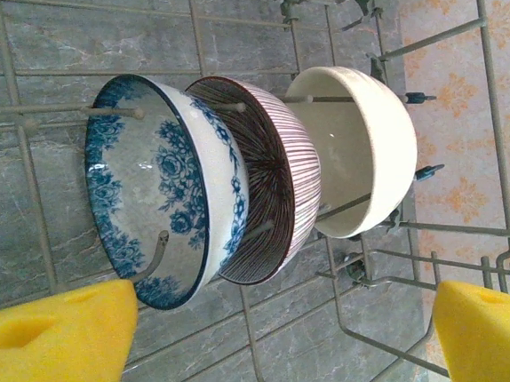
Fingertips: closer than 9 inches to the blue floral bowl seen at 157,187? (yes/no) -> yes
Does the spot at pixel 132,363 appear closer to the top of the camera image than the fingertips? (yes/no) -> no
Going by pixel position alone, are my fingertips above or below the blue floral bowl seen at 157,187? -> below
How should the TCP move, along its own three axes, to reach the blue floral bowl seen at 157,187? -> left by 3.2 inches, then down by 1.4 inches, then forward by 4.8 inches
